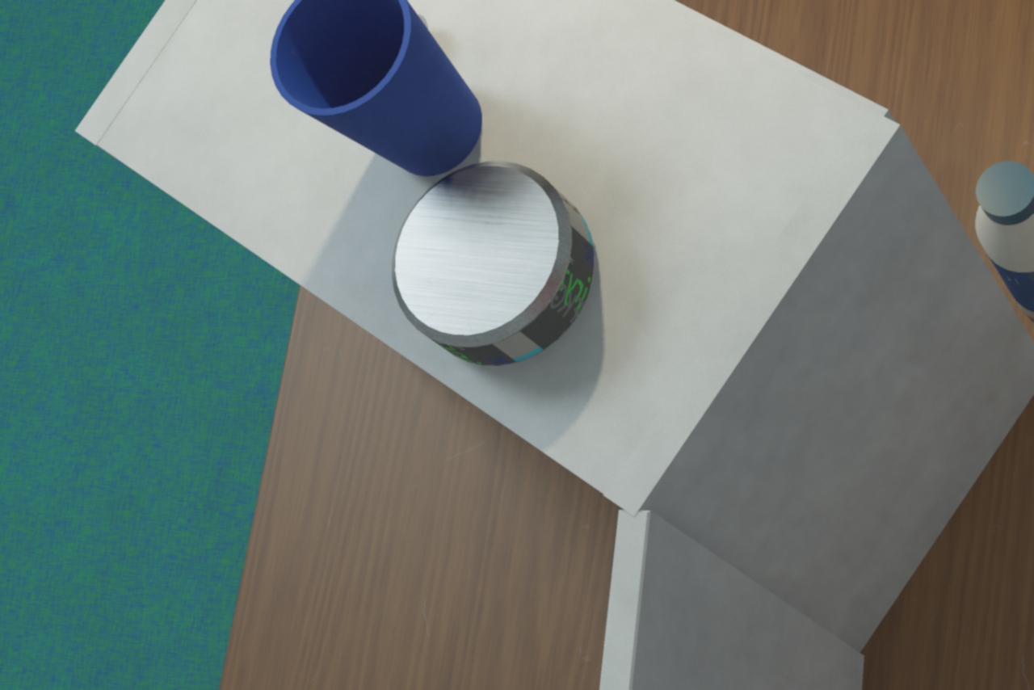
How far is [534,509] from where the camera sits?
4.090 feet

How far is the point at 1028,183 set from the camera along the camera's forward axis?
3.380 ft

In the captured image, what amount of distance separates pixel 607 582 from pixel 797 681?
21.1 centimetres

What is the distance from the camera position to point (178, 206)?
2.470 metres

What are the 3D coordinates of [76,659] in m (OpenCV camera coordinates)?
(-0.501, 0.357, 2.325)

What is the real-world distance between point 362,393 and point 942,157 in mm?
396

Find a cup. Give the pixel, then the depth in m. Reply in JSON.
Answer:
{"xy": [354, 59], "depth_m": 0.919}

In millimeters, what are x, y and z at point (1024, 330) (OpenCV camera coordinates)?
(268, -7, 1080)

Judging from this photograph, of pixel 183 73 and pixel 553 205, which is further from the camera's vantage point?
pixel 183 73

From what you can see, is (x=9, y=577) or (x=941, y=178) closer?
(x=941, y=178)

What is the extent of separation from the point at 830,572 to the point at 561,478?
0.246m

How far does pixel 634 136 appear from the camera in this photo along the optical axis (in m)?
0.900

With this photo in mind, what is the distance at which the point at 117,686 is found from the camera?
2291 millimetres

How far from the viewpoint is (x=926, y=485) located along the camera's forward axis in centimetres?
108.5

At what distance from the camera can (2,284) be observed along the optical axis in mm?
2546

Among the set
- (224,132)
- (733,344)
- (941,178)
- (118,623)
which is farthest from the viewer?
(118,623)

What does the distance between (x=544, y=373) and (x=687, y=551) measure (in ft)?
0.321

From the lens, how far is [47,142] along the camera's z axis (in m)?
2.590
